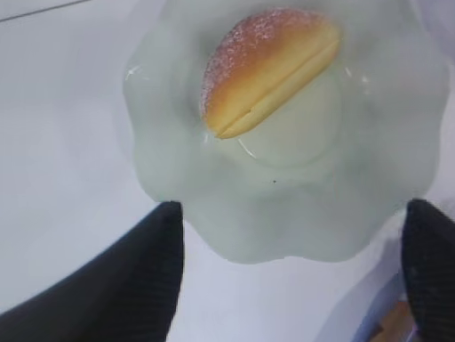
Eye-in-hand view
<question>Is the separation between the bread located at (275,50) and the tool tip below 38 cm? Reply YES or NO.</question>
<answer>YES</answer>
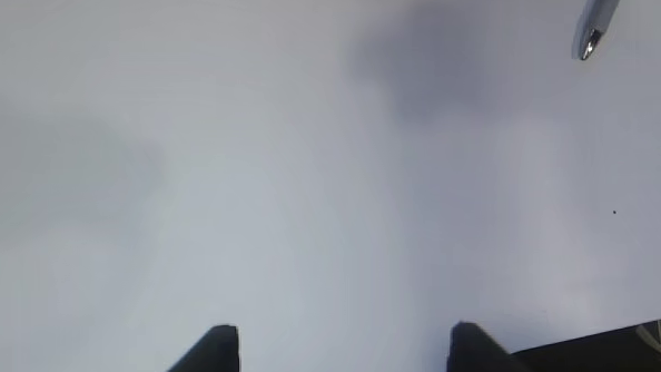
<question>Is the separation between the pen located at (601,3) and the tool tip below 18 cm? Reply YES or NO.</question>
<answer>NO</answer>
